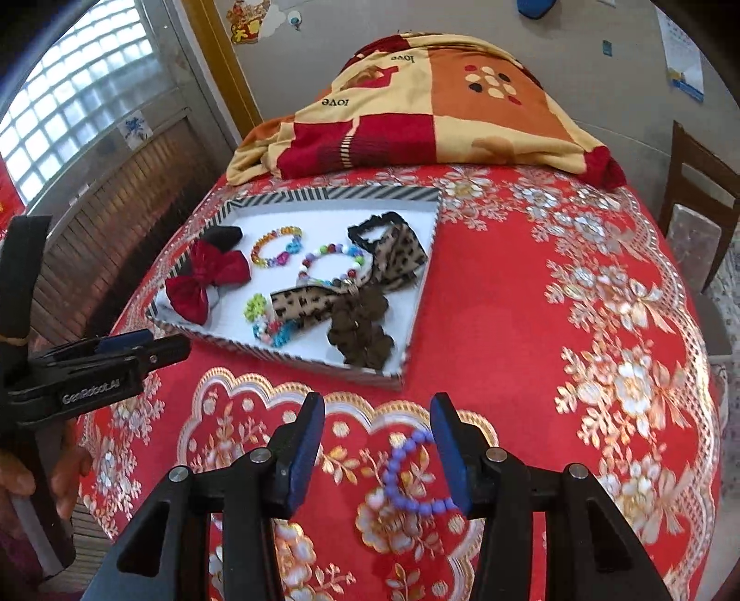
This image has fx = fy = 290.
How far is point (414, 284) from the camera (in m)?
0.259
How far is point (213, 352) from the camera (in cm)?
26.9
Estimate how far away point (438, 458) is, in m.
0.181
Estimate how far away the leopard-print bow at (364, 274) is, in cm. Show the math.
Real span ≈ 13.1 cm
Edges: (286, 320), (420, 243)
Span in the image = sqrt((420 - 286)^2 + (320 - 243)^2) = 155 px
Depth = focal length * real span / span in the image = 290 * 13.1 / 155 = 24.5 cm
